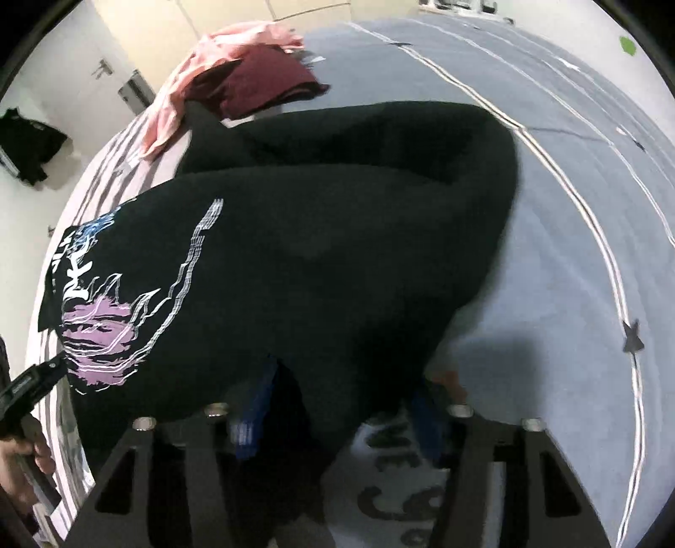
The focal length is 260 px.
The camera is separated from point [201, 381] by 112 mm.
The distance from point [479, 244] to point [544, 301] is 55 mm.
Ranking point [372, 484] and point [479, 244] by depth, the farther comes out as point [479, 244].
